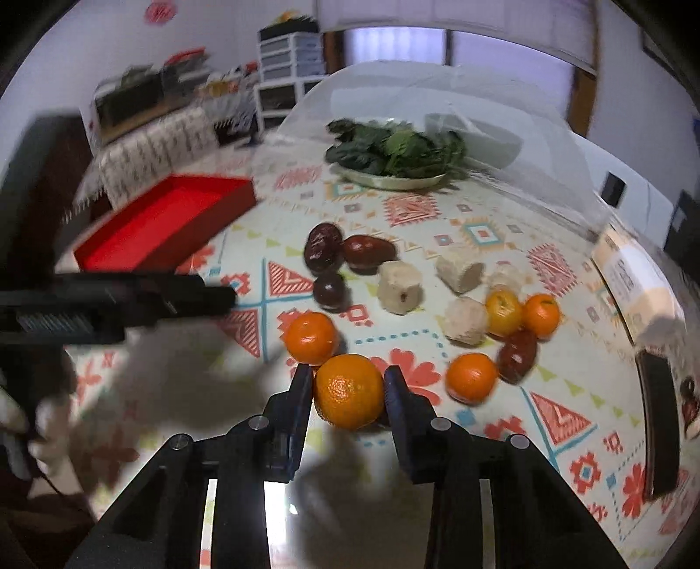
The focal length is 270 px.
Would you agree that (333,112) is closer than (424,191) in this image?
No

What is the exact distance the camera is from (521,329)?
158 mm

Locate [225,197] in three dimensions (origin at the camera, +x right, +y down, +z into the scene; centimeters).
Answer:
(-13.7, -12.0, 26.8)

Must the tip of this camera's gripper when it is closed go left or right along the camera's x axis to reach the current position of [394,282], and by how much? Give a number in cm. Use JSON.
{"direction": "right", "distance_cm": 3.3}

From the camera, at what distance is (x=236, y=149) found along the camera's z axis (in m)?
0.522

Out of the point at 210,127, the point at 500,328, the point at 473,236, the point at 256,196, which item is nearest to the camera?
the point at 500,328

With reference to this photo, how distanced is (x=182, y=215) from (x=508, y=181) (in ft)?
1.592

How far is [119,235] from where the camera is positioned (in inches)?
12.14

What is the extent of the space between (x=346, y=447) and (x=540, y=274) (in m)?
0.242

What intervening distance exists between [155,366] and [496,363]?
0.818ft

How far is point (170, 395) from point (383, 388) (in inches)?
5.83

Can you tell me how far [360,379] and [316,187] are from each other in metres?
0.297

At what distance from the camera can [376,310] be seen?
19.9 centimetres

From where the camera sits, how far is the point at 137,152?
0.500 metres

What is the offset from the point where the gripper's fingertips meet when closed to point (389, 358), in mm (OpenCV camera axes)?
(27, 0, 43)

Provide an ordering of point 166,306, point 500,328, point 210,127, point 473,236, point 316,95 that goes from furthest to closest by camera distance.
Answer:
point 210,127 → point 316,95 → point 473,236 → point 500,328 → point 166,306

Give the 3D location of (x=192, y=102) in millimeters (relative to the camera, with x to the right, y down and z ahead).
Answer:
(-878, -1151, 1033)

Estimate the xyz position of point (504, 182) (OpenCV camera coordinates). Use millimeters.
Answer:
(244, -184, 331)

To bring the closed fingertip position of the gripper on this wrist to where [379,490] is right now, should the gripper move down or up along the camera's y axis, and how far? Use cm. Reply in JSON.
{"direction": "down", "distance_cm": 6.4}

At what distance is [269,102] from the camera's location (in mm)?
1246

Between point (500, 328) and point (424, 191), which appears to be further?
point (424, 191)

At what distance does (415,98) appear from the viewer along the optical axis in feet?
1.319

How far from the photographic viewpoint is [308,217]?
0.286 m

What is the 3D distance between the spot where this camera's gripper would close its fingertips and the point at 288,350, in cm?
5.0

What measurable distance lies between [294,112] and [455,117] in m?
0.342

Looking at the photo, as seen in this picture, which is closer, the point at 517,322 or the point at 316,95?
the point at 517,322

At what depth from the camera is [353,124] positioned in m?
0.361
